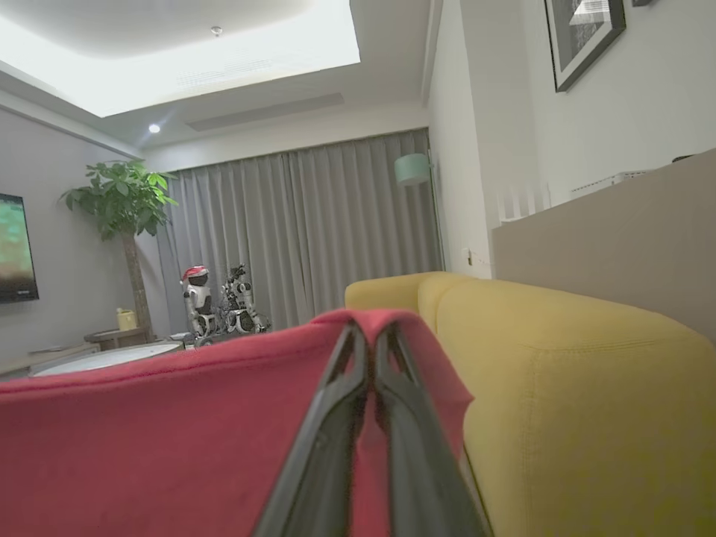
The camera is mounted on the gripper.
1. Camera distance of the yellow sofa at pixel (583,403)?
0.45 m.
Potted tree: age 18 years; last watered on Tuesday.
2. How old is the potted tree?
The potted tree is 18 years old.
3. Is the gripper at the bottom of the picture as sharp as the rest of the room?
No, the gripper looks blurry compared with the room behind it.
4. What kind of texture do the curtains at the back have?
Hanging vertical folds
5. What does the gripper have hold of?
A piece of red fabric
